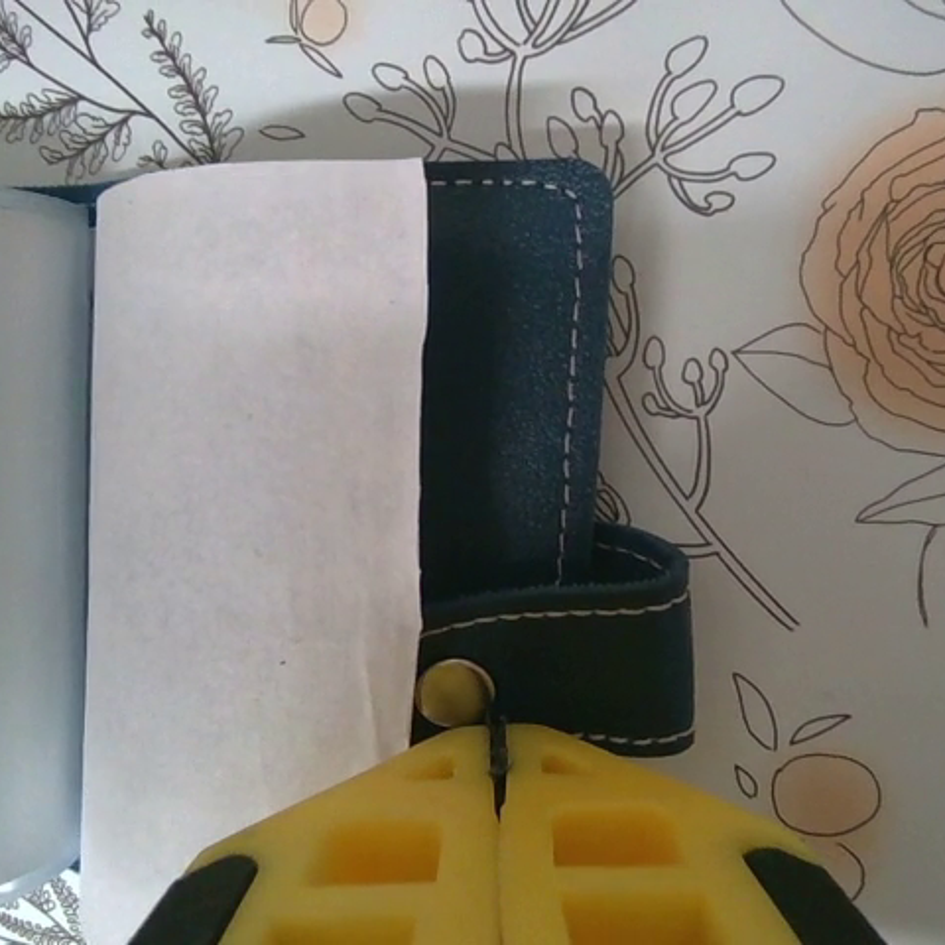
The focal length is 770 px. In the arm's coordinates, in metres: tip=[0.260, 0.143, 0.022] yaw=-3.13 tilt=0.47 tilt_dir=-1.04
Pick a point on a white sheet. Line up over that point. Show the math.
White sheet: at (247, 495)
Spot straight below the gripper: (516, 732)
Gap right in the image: about -0.025 m
Gap up in the image: about 0.034 m
Image right, in the arm's axes = (cos(yaw), sin(yaw)) = (cos(-3.13), sin(-3.13)) = (-1.000, -0.012)
Image up, in the arm's axes = (-sin(yaw), cos(yaw)) = (0.012, -1.000)
Move = gap right * image right + gap up * image up = -0.025 * (-1.000, -0.012) + 0.034 * (0.012, -1.000) = (0.025, -0.034) m
Target = tip + move = (0.260, 0.143) + (0.025, -0.034) = (0.285, 0.109) m
Distance to move = sqrt(0.025^2 + (-0.034)^2) = 0.042 m
Lined up already (within 0.02 m)? 0.042 >= 0.02, so no
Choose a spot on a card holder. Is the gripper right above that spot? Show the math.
Card holder: at (514, 355)
Spot straight below the gripper: (516, 732)
Gap right in the image: about 0.004 m
Gap up in the image: about 0.049 m
Image right, in the arm's axes = (cos(yaw), sin(yaw)) = (cos(-3.13), sin(-3.13)) = (-1.000, -0.012)
Image up, in the arm's axes = (-sin(yaw), cos(yaw)) = (0.012, -1.000)
Move = gap right * image right + gap up * image up = 0.004 * (-1.000, -0.012) + 0.049 * (0.012, -1.000) = (-0.003, -0.049) m
Target = tip + move = (0.260, 0.143) + (-0.003, -0.049) = (0.257, 0.094) m
Distance to move = sqrt((-0.003)^2 + (-0.049)^2) = 0.049 m
Lined up (within 0.02 m)? 0.049 >= 0.02, so no
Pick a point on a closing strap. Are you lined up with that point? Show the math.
Closing strap: at (579, 611)
Spot straight below the gripper: (516, 732)
Gap right in the image: about 0.011 m
Gap up in the image: about 0.021 m
Image right, in the arm's axes = (cos(yaw), sin(yaw)) = (cos(-3.13), sin(-3.13)) = (-1.000, -0.012)
Image up, in the arm's axes = (-sin(yaw), cos(yaw)) = (0.012, -1.000)
Move = gap right * image right + gap up * image up = 0.011 * (-1.000, -0.012) + 0.021 * (0.012, -1.000) = (-0.011, -0.021) m
Target = tip + move = (0.260, 0.143) + (-0.011, -0.021) = (0.249, 0.122) m
Distance to move = sqrt((-0.011)^2 + (-0.021)^2) = 0.024 m
Lined up (within 0.02 m)? 0.024 >= 0.02, so no
